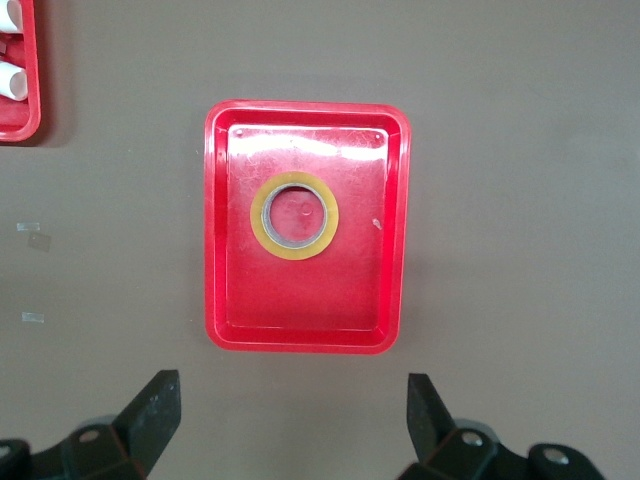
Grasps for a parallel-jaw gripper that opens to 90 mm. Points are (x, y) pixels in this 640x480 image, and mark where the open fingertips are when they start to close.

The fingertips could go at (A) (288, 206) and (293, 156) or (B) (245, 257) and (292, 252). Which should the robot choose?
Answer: A

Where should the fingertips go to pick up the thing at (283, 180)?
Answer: [[263, 177], [284, 201]]

